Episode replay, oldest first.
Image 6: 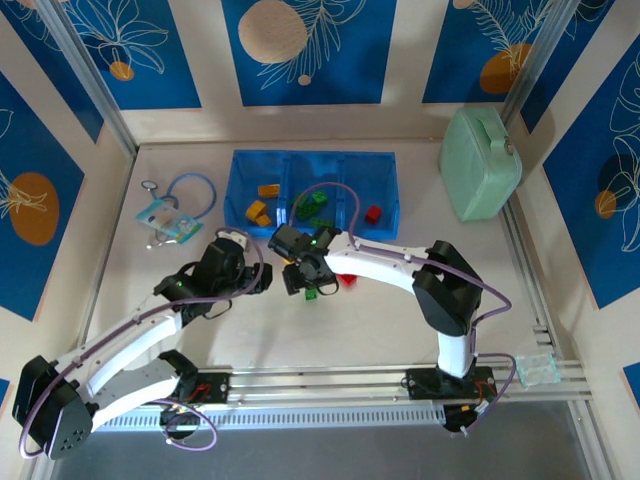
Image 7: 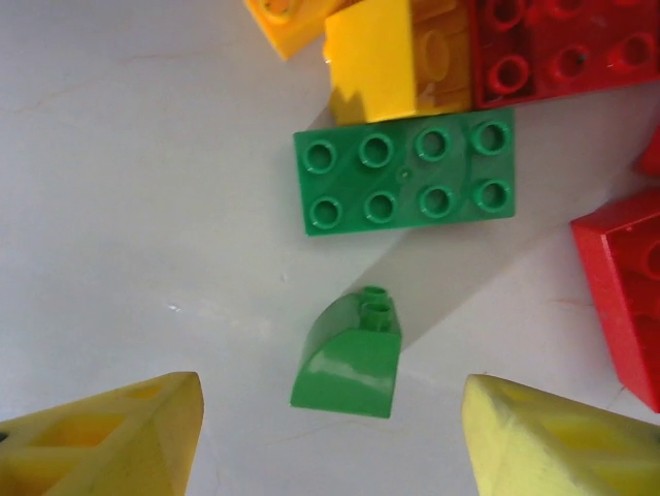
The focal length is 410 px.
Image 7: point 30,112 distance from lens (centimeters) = 14
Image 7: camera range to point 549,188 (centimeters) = 14
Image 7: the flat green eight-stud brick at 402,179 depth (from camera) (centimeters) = 12
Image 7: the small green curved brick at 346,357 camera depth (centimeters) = 12
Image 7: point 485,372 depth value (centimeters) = 15
